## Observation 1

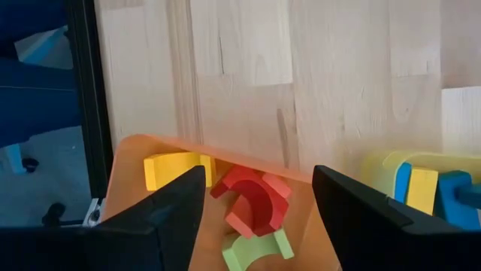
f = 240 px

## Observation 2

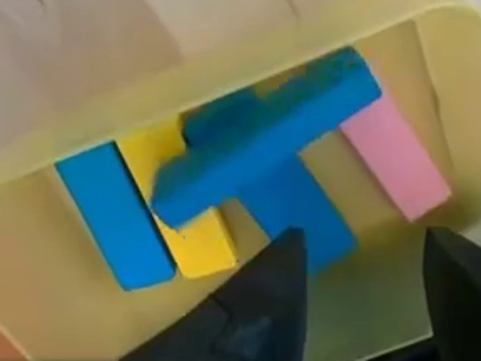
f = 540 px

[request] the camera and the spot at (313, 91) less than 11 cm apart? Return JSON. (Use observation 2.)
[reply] {"result": false}
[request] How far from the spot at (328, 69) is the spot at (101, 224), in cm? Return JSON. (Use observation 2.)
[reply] {"result_cm": 10.9}
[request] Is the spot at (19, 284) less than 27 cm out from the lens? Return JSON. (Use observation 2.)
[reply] {"result": true}
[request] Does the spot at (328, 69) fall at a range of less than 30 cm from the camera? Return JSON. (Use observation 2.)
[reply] {"result": true}
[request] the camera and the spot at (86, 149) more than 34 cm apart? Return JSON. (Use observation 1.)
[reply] {"result": false}
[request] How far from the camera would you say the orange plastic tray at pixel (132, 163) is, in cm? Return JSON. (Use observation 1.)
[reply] {"result_cm": 20.4}
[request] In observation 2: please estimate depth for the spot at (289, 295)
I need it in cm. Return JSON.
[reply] {"result_cm": 7.7}
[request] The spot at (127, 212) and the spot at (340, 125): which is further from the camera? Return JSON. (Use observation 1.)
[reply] {"result": "spot at (340, 125)"}
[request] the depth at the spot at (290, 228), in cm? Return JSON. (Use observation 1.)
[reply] {"result_cm": 25.2}
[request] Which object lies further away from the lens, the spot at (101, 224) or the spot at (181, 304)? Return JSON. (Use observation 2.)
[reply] {"result": "spot at (181, 304)"}
